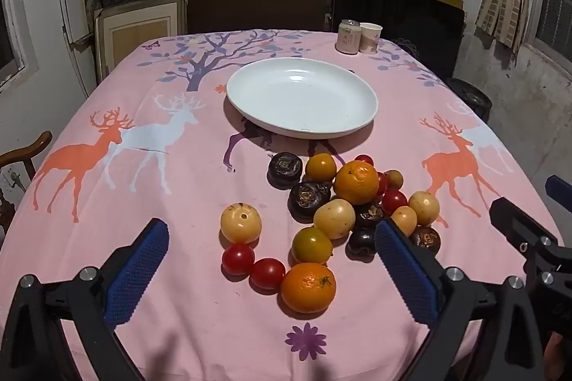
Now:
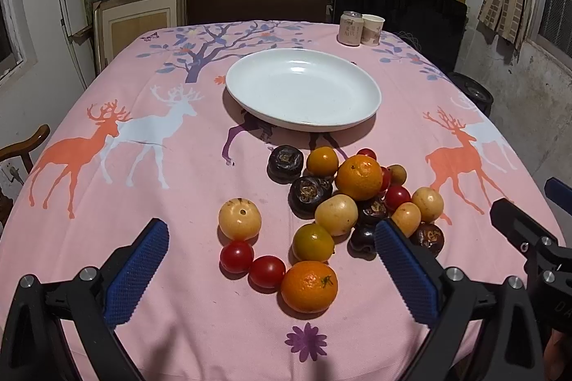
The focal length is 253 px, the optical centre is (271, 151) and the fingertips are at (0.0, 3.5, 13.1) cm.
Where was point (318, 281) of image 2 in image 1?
[316, 282]
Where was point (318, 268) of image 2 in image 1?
[317, 270]
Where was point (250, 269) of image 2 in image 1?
[251, 271]
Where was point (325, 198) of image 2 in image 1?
[323, 203]
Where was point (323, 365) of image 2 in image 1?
[323, 364]
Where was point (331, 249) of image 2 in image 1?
[330, 252]
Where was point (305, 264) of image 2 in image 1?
[304, 266]
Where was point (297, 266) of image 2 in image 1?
[296, 268]
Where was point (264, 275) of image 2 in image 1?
[265, 276]
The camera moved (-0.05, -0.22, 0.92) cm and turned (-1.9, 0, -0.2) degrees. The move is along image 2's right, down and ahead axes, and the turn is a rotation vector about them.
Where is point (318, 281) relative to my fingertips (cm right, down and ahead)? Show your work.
Same point in image 1: (316, 282)
Lens distortion: too large to triangulate
Depth by eye ≈ 17.0 cm
Right of the camera ≈ 3.5 cm
Down from the camera ≈ 9.8 cm
From the fingertips = (right, down, depth) - fingertips = (3.5, 9.8, 17.0) - (0.0, 3.5, 13.1) = (3.5, 6.3, 3.9) cm
Would closing now pinch that exact spot? no
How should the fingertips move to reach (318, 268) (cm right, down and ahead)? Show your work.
Same point in image 1: (317, 270)
Lens distortion: too large to triangulate
Depth by eye ≈ 17.8 cm
Right of the camera ≈ 3.7 cm
Down from the camera ≈ 9.1 cm
From the fingertips = (right, down, depth) - fingertips = (3.7, 9.1, 17.8) - (0.0, 3.5, 13.1) = (3.7, 5.6, 4.7) cm
Would closing now pinch that exact spot? no
